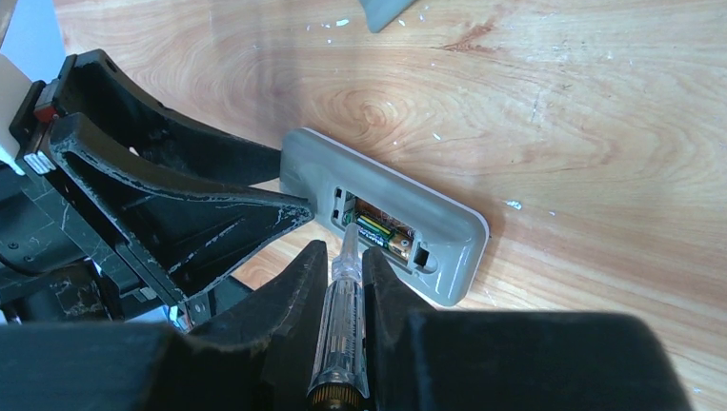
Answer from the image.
<question>Can you tell how far the point at (566, 82) is from the camera (millimeters)? Roughly is fine.</question>
<answer>148 mm.</answer>
<question>Can you tell how far the point at (530, 8) is from the camera (millimeters)? Roughly is fine.</question>
<answer>149 mm.</answer>
<question>Can you tell how far the point at (380, 204) is from the camera (millimeters)? Roughly is fine.</question>
<answer>198 mm.</answer>
<question>Can you tell how far the point at (340, 331) is from the camera (millimeters)? Roughly is fine.</question>
<answer>99 mm.</answer>
